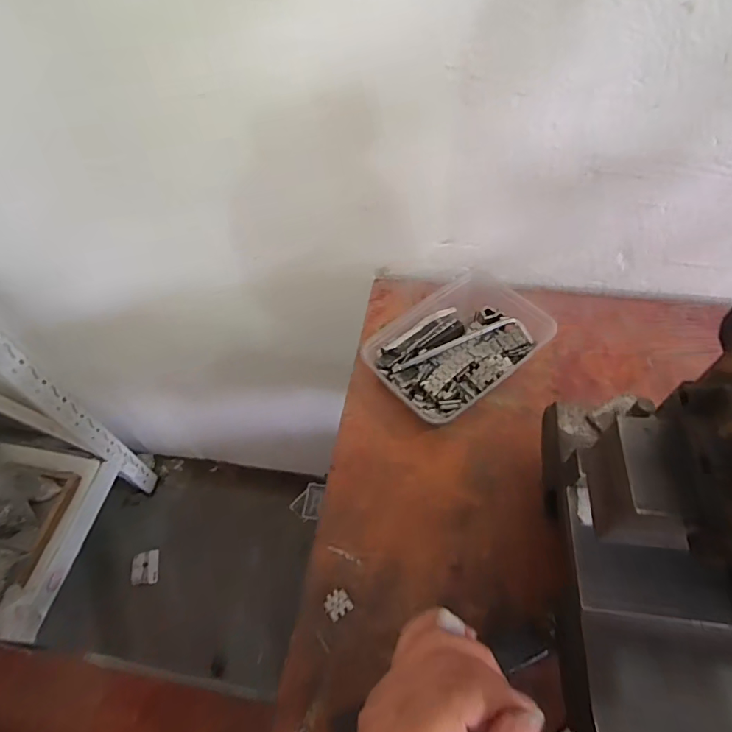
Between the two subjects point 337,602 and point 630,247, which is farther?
point 630,247

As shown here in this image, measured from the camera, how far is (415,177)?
452 mm

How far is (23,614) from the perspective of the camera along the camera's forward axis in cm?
79.9

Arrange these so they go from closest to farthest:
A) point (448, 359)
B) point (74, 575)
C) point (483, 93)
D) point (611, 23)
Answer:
point (611, 23), point (483, 93), point (448, 359), point (74, 575)

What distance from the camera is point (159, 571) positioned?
1066 millimetres

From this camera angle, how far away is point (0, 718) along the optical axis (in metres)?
0.503

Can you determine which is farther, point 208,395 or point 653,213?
point 208,395

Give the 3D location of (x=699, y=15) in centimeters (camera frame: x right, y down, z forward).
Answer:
(23.0, -24.2, 31.9)

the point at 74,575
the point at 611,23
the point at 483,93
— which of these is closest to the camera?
the point at 611,23

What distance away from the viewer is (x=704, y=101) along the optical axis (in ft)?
1.192

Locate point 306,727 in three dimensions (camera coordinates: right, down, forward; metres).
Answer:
(-0.040, 0.242, 0.310)

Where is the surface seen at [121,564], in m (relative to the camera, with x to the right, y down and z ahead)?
(-0.553, 0.450, 1.049)

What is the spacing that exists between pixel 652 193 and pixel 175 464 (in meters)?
1.168

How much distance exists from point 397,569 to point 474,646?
133 millimetres

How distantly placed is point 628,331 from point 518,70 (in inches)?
10.66

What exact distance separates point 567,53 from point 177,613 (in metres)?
1.191

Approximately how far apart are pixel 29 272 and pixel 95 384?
0.968 ft

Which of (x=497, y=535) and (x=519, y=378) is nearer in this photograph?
(x=497, y=535)

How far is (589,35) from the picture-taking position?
0.332 m

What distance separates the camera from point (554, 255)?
0.496 metres

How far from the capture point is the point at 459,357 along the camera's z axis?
43.8 centimetres

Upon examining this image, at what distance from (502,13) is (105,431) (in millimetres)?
980

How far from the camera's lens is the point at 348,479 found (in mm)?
403
